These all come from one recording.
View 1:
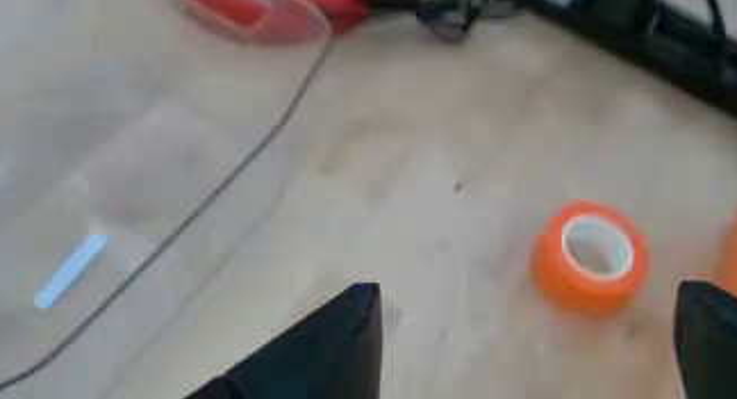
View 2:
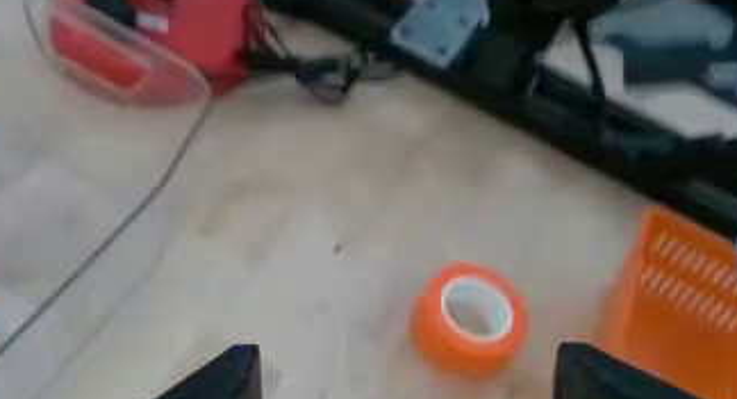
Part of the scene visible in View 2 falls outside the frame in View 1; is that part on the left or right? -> right
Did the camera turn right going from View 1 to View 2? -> yes
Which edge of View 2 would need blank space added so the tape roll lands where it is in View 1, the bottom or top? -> bottom
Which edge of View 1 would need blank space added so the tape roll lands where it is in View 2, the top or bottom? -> top
